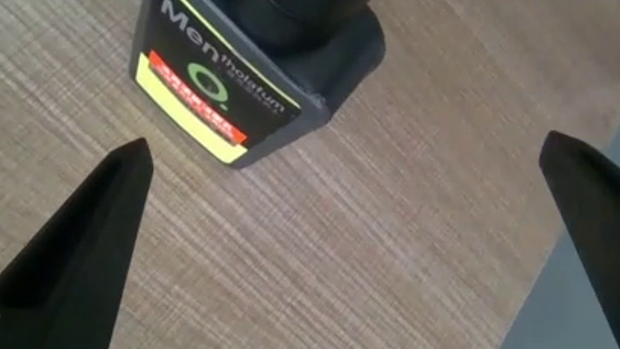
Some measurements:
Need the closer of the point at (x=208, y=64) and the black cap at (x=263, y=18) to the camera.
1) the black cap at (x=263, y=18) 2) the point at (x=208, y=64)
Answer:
1)
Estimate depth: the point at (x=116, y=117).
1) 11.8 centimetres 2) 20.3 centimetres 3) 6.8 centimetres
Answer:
2)
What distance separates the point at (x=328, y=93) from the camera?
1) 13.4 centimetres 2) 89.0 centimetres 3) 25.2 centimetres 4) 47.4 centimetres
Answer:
1)
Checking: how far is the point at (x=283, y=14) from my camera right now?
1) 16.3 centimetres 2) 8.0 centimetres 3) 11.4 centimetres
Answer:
3)
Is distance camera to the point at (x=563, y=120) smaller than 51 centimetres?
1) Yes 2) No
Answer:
1)
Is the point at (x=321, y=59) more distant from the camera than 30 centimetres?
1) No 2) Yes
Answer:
1)
